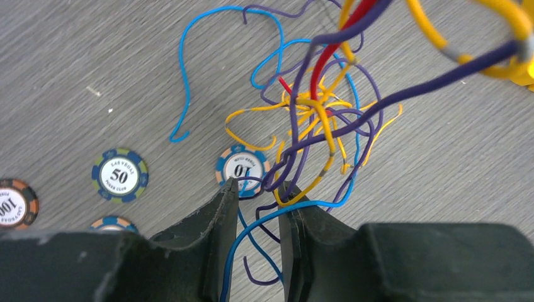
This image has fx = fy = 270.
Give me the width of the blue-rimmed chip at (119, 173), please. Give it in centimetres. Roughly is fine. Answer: Just about 4cm.
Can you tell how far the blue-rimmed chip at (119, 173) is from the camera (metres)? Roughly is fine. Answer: Its depth is about 0.20m.
